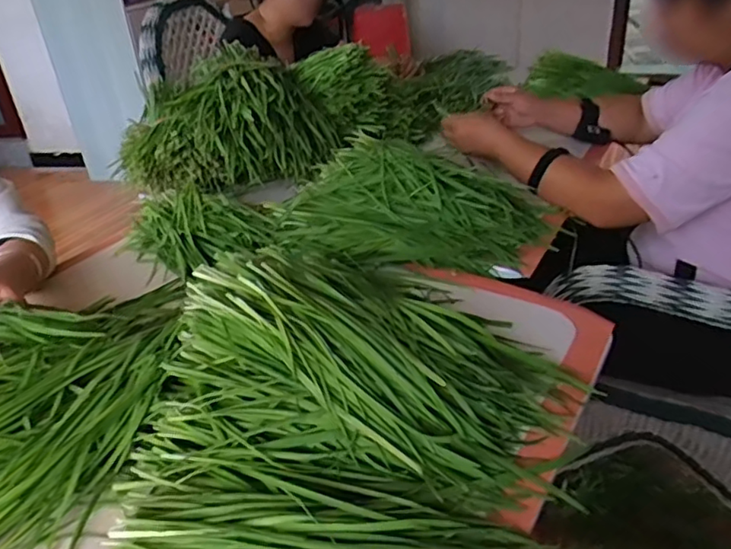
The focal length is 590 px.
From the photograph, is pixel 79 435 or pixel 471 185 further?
pixel 471 185

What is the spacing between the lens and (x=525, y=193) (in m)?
0.99

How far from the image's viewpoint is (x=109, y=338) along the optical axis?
0.64 metres

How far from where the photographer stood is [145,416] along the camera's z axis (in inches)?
22.59

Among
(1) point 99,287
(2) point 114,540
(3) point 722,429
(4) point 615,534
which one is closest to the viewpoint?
(2) point 114,540

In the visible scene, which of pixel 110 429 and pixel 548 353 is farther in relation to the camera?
pixel 548 353

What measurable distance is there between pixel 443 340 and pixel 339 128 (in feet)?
2.16

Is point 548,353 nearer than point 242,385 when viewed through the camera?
No

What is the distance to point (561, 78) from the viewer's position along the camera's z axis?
4.776ft

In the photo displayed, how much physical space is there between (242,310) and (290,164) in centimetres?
54.7

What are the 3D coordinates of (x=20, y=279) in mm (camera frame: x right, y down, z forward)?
(-461, 7, 788)

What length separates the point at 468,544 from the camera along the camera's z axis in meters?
0.46

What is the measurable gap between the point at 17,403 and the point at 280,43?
1.35 m

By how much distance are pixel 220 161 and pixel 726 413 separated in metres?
1.00

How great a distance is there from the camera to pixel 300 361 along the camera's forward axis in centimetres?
54.9

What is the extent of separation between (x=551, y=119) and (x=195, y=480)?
3.157ft

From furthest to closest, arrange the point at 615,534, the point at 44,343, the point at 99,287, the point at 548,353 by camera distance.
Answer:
1. the point at 615,534
2. the point at 99,287
3. the point at 548,353
4. the point at 44,343

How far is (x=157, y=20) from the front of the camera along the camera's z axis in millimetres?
1668

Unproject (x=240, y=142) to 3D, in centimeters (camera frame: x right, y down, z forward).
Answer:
(-21.2, -22.5, 100.4)

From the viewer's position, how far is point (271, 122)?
1002 millimetres

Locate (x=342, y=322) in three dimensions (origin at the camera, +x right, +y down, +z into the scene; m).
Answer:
(-0.022, 0.046, 0.570)

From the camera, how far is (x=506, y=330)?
0.71m

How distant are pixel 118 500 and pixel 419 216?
53.6cm
